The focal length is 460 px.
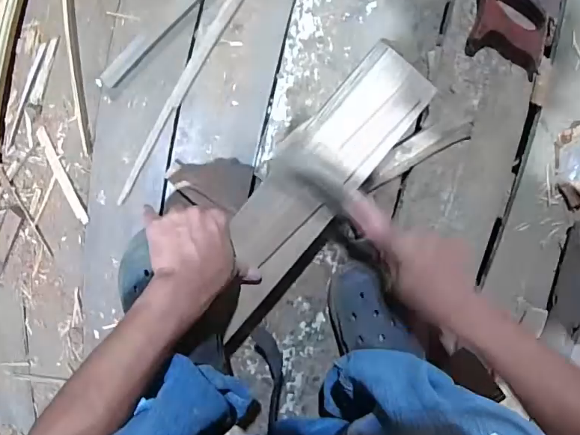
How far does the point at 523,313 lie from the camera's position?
1.959 ft

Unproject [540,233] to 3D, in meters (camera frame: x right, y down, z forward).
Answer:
(0.345, 0.028, 0.570)

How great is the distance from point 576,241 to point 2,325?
0.884 meters

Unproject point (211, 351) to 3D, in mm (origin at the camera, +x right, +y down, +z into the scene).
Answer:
(-86, 145, 479)

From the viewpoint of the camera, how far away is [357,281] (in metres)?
0.551

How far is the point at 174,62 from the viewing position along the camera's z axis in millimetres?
513

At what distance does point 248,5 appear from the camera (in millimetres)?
494

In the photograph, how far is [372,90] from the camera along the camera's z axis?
47.7 cm

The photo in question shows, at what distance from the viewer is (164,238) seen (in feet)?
1.397

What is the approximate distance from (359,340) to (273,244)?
15.9cm

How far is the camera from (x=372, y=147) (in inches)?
19.30

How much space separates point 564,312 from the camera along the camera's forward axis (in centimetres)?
54.6

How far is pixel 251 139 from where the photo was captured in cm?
54.0

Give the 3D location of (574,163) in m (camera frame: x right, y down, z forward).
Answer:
(0.370, -0.065, 0.516)
